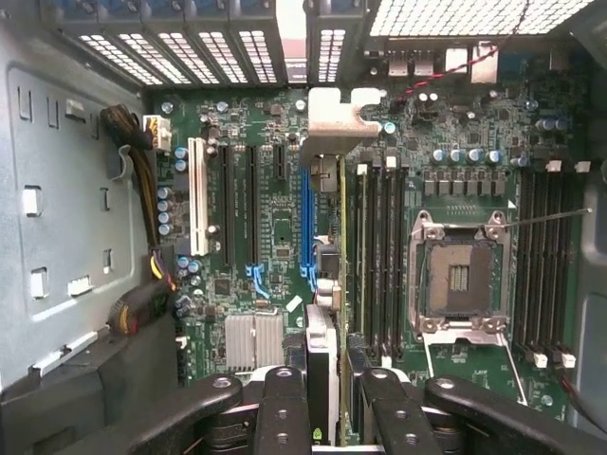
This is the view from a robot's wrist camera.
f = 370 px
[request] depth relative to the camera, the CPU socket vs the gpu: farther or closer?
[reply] farther
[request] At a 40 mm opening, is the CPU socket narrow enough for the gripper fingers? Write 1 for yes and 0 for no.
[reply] 0
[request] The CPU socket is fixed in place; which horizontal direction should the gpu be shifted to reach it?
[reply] right
